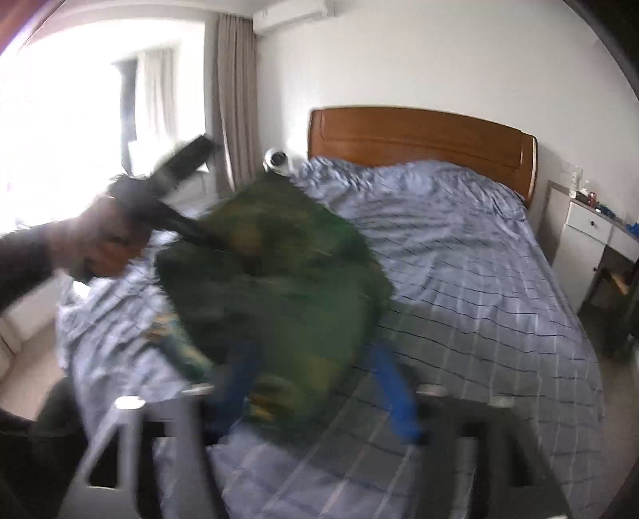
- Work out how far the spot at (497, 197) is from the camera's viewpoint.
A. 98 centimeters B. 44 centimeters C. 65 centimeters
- A.
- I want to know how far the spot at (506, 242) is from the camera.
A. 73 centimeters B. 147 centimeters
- A.
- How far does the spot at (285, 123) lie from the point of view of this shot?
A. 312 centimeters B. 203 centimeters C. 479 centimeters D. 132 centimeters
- B.
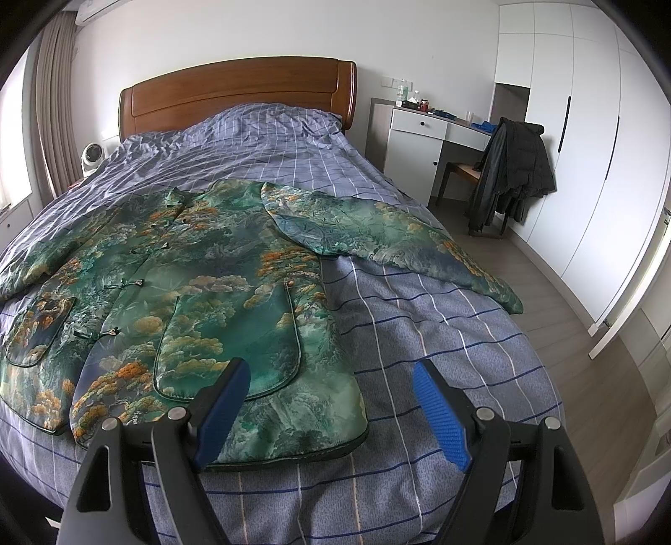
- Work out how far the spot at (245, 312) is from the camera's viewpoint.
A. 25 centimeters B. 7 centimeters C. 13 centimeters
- A.
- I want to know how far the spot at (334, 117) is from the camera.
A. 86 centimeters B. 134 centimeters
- B.
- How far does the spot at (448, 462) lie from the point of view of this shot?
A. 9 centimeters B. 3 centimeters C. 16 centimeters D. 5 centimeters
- C.
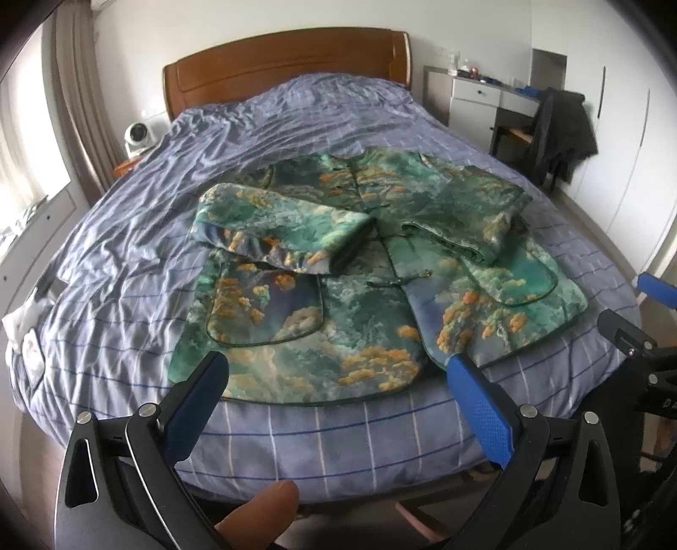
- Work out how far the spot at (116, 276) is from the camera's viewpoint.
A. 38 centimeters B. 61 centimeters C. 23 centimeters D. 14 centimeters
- A.
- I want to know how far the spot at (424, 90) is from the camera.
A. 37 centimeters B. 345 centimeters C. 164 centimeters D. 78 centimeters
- C.
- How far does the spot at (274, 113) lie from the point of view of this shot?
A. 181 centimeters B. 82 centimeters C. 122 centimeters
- C.
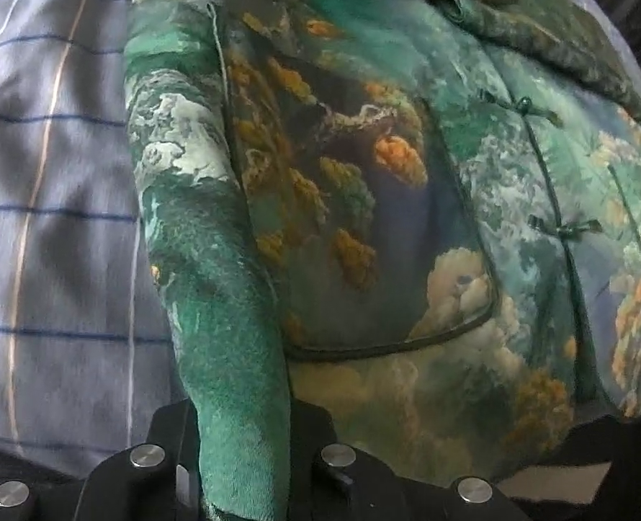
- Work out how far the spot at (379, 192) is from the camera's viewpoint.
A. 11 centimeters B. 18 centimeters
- B.
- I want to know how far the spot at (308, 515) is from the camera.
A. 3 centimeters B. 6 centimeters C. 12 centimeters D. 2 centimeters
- B.
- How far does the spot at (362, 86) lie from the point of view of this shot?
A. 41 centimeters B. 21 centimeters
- B.
